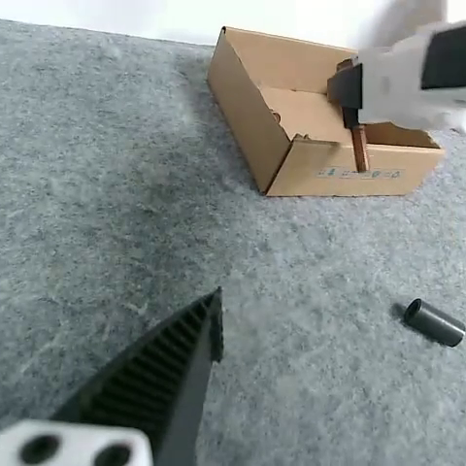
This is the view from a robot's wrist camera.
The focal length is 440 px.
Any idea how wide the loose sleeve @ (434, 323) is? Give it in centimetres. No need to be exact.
2 centimetres
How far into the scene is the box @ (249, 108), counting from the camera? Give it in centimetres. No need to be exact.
33 centimetres
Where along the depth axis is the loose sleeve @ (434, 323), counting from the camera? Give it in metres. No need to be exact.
0.28 metres
